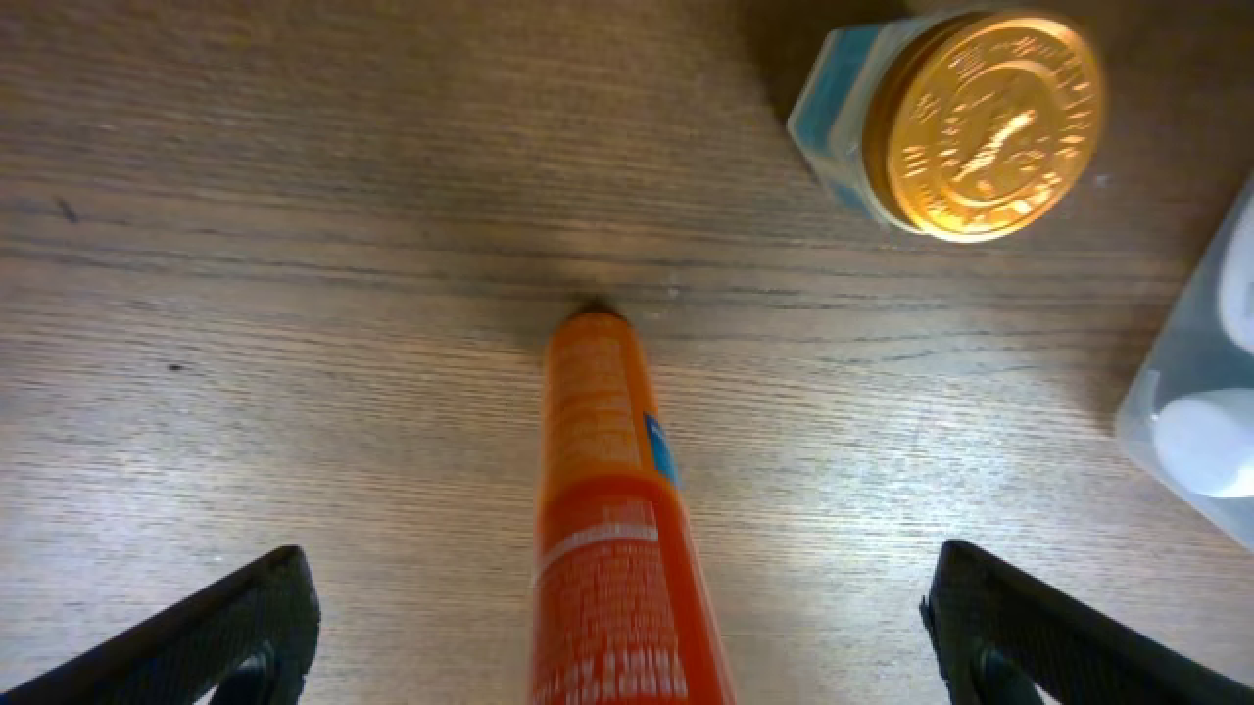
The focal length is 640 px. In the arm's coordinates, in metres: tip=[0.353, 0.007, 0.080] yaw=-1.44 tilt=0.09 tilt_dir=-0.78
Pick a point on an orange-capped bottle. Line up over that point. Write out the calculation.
Orange-capped bottle: at (624, 645)
Spot straight below the gripper: (622, 578)
Gap right in the picture ≈ 0.000 m
Gap up in the picture ≈ 0.005 m (measured in the arm's xy plane; from this camera angle, the point appears below the landing spot)
Picture right, in the arm's axes = (cos(yaw), sin(yaw)) = (cos(-1.44), sin(-1.44)) = (0.130, -0.991)
Picture up, in the arm's axes = (-sin(yaw), cos(yaw)) = (0.991, 0.130)
Move = gap right × picture right + gap up × picture up = 0.000 × (0.130, -0.991) + 0.005 × (0.991, 0.130) = (0.005, 0.001) m
Target = tip + move = (0.353, 0.007) + (0.005, 0.001) = (0.358, 0.008) m
Distance to move = √(0.005² + 0.001²) = 0.005 m
Lined up before the move (within 0.02 m)? 0.005 < 0.02, so yes
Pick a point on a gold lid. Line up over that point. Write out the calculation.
Gold lid: at (986, 114)
Spot straight below the gripper: (622, 578)
Gap right in the picture ≈ 0.065 m
Gap up in the picture ≈ 0.064 m
Picture right, in the arm's axes = (cos(yaw), sin(yaw)) = (cos(-1.44), sin(-1.44)) = (0.130, -0.991)
Picture up, in the arm's axes = (-sin(yaw), cos(yaw)) = (0.991, 0.130)
Move = gap right × picture right + gap up × picture up = 0.065 × (0.130, -0.991) + 0.064 × (0.991, 0.130) = (0.072, -0.056) m
Target = tip + move = (0.353, 0.007) + (0.072, -0.056) = (0.425, -0.049) m
Distance to move = √(0.072² + (-0.056)²) = 0.091 m
Lined up before the move (within 0.02 m)? 0.091 ≥ 0.02, so no
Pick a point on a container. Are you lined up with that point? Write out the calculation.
Container: at (1186, 412)
Spot straight below the gripper: (622, 578)
Gap right in the picture ≈ 0.162 m
Gap up in the picture ≈ -0.013 m (measured in the arm's xy plane; from this camera angle, the point appears above the landing spot)
Picture right, in the arm's axes = (cos(yaw), sin(yaw)) = (cos(-1.44), sin(-1.44)) = (0.130, -0.991)
Picture up, in the arm's axes = (-sin(yaw), cos(yaw)) = (0.991, 0.130)
Move = gap right × picture right + gap up × picture up = 0.162 × (0.130, -0.991) + (-0.013) × (0.991, 0.130) = (0.008, -0.162) m
Target = tip + move = (0.353, 0.007) + (0.008, -0.162) = (0.361, -0.155) m
Distance to move = √(0.008² + (-0.162)²) = 0.162 m
Lined up (within 0.02 m)? 0.162 ≥ 0.02, so no
